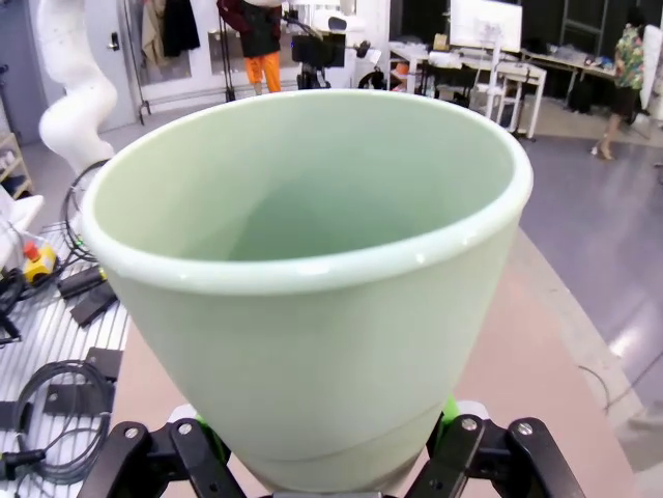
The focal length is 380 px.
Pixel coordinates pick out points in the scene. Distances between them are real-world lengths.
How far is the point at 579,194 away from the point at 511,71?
1.18 meters

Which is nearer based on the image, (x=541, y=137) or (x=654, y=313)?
(x=654, y=313)

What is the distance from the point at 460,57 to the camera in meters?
2.66

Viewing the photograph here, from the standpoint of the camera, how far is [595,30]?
3.47m

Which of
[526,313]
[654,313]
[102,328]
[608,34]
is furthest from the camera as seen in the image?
[608,34]

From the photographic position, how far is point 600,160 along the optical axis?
2.89 meters

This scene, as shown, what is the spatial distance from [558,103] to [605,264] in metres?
3.41

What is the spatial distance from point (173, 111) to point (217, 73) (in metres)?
0.64

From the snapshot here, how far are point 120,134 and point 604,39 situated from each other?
6250 mm

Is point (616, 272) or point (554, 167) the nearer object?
point (616, 272)

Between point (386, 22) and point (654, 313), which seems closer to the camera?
point (654, 313)

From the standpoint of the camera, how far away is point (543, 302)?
1.65 m

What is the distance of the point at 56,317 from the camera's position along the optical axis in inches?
26.02

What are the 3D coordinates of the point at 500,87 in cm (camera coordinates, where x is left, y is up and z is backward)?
(-142.6, 147.6, -272.3)

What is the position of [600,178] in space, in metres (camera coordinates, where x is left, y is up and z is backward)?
(-2.300, 0.714, -2.593)

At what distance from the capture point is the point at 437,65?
2447mm

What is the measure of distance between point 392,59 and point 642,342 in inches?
118.06

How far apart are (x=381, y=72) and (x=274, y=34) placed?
109.7 centimetres

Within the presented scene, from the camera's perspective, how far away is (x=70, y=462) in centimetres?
43.2

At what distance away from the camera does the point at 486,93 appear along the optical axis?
2.81 metres

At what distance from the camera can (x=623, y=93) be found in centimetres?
244.6

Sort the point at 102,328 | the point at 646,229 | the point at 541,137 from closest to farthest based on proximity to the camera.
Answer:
the point at 102,328 → the point at 646,229 → the point at 541,137

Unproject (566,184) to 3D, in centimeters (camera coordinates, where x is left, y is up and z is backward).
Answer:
(-182.2, 60.8, -249.3)
